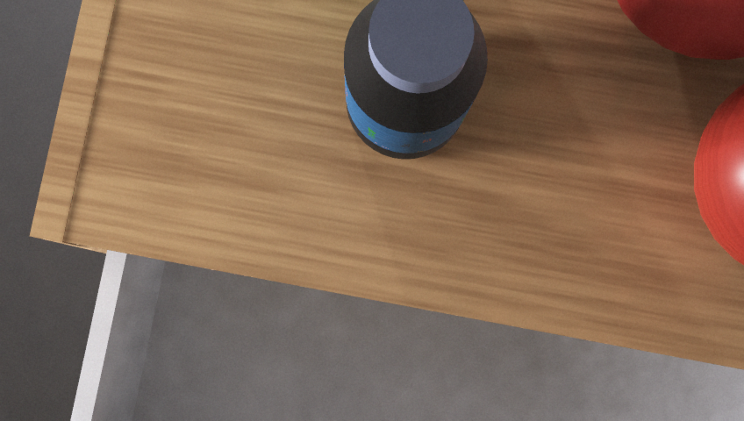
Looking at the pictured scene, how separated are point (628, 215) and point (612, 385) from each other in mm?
135

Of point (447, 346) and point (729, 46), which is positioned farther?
point (447, 346)

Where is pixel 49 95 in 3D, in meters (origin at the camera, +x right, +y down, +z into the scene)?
(-0.316, -0.113, 0.973)

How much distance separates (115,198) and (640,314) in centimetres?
20.0

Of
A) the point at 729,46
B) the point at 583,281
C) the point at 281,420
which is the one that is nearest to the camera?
the point at 729,46

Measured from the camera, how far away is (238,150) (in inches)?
14.63

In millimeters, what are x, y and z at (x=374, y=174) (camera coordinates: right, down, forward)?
(1, -14, 371)

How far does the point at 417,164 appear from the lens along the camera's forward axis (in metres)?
0.372

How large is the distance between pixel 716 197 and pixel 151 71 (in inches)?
8.19

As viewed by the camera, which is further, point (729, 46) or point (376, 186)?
point (376, 186)

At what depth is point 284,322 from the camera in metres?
0.478

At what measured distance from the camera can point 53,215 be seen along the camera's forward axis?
36.8 cm

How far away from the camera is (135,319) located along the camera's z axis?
43.9cm

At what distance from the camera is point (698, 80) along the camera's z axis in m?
0.377

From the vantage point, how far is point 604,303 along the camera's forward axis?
36.8 cm

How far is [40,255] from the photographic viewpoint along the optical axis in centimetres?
95.7

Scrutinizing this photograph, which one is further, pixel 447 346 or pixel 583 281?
pixel 447 346

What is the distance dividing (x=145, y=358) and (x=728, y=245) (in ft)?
0.901

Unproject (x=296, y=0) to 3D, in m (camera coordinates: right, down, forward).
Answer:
(-0.029, -0.080, 0.378)

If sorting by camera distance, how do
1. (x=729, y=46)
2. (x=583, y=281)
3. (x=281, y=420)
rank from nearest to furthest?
(x=729, y=46) < (x=583, y=281) < (x=281, y=420)

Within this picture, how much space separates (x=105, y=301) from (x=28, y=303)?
59.9 cm

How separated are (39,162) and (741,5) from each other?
786mm

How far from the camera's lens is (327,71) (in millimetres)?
375
